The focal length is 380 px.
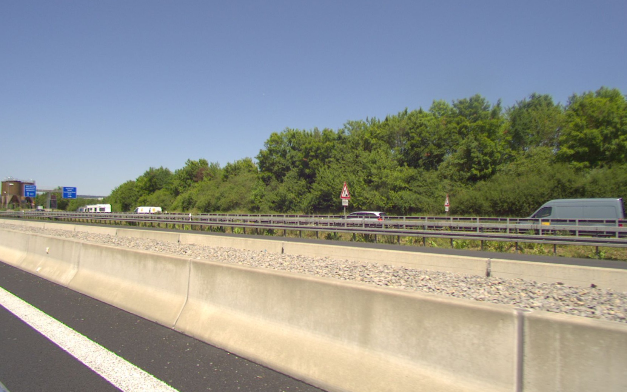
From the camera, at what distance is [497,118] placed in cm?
4075

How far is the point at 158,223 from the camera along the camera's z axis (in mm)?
33595

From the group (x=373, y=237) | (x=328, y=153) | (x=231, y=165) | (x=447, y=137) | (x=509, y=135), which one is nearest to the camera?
(x=373, y=237)

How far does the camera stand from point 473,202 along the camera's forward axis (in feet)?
122

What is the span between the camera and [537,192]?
112 ft

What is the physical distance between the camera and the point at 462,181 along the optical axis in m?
40.7

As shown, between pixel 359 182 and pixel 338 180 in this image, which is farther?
pixel 338 180

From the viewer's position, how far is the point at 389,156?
47.1 meters

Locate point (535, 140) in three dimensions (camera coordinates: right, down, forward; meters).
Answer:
(21.67, -5.29, 38.37)

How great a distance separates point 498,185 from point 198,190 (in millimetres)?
55815

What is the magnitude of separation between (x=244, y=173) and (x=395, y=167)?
1336 inches

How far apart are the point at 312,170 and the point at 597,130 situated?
3221 centimetres

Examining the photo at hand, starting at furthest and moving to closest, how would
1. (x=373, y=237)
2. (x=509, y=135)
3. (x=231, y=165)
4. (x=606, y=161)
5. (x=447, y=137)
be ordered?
(x=231, y=165), (x=447, y=137), (x=509, y=135), (x=606, y=161), (x=373, y=237)

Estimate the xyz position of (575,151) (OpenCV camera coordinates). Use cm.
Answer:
(2298, -380, 3473)

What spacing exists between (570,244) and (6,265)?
727 inches

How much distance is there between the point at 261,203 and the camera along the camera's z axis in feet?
189

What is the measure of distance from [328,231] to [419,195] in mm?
22456

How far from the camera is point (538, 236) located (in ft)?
51.3

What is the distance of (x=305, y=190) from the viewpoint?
171 ft

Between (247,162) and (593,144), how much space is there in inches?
2273

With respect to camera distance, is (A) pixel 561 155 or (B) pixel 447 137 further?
(B) pixel 447 137

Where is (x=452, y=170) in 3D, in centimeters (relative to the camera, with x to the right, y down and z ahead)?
(1496, -270, 4192)

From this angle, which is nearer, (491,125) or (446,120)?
(491,125)
